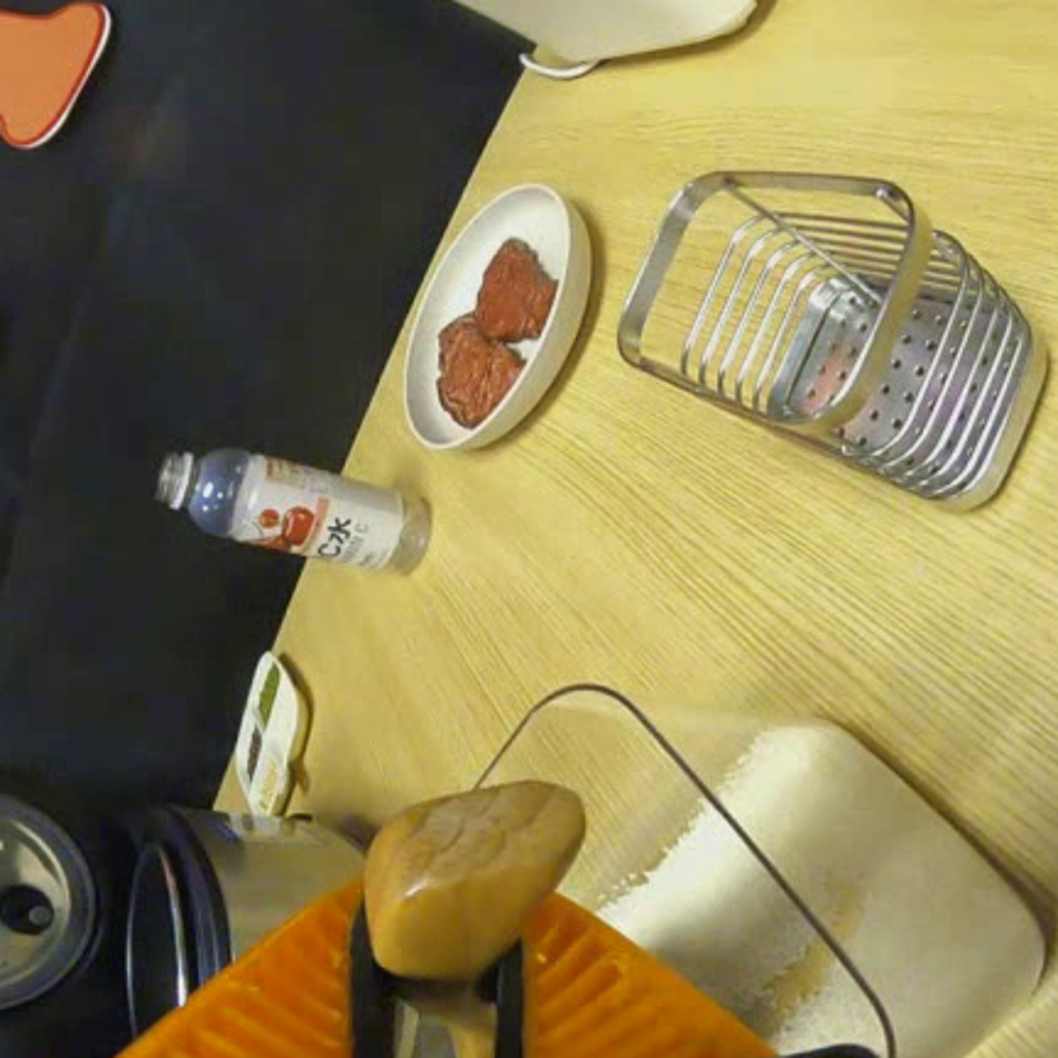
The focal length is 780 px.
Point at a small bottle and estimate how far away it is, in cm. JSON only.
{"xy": [300, 510], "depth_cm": 50.6}
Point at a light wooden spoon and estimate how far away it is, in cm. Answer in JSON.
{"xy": [466, 873], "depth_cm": 9.7}
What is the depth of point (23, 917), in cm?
40.8
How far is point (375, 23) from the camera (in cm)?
58.2
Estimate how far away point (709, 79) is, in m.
0.369
